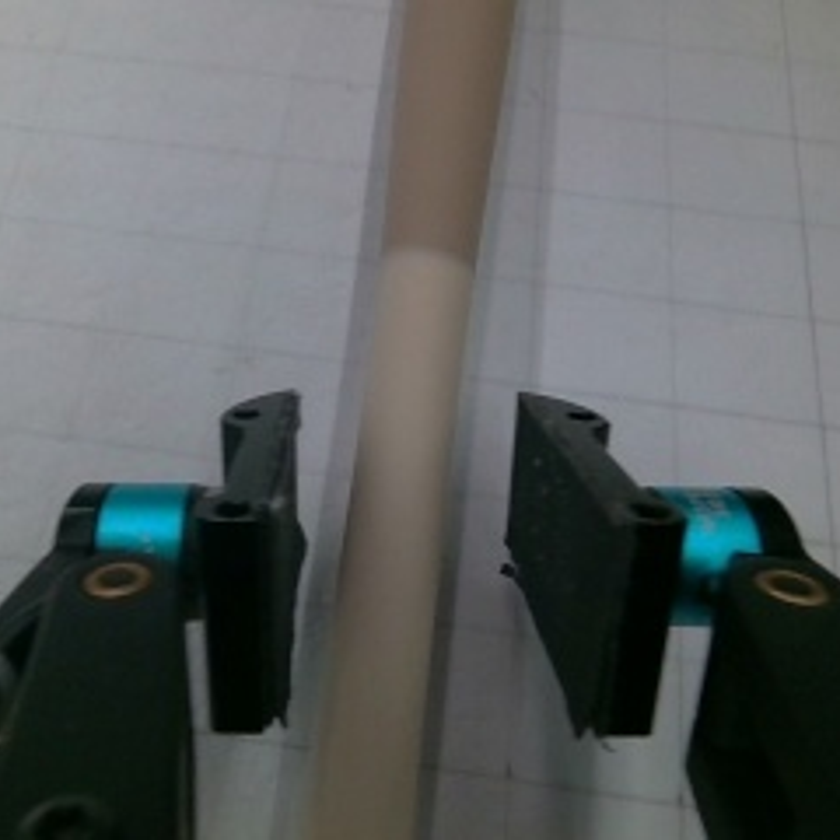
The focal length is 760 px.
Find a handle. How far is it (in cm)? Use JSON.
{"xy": [446, 120], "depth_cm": 12.5}
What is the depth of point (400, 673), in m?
0.089
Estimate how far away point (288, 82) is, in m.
0.147
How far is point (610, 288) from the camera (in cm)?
13.2
